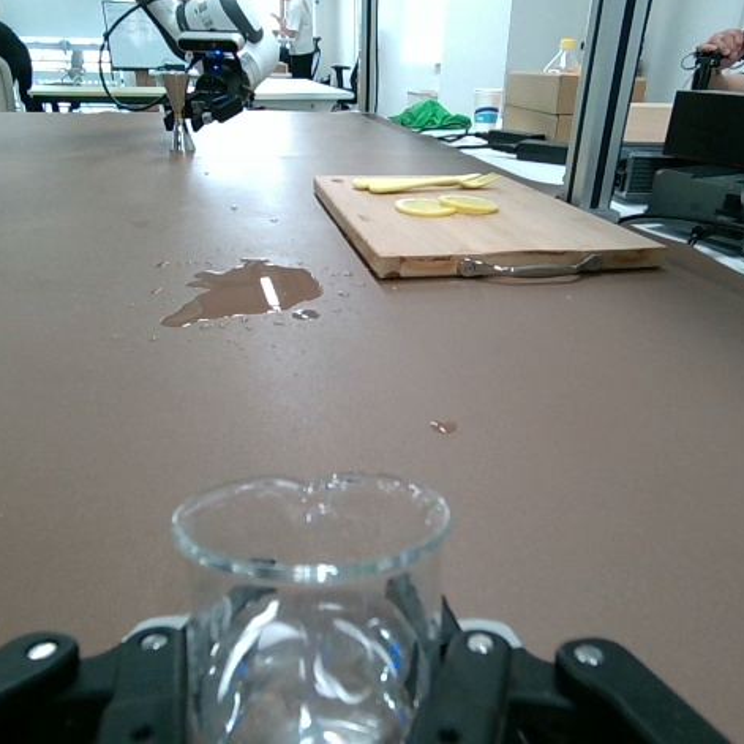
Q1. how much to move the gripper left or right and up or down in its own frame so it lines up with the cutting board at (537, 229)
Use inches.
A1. right 6.0 in, then up 5.3 in

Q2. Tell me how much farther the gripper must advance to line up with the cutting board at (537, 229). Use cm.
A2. approx. 37.7 cm

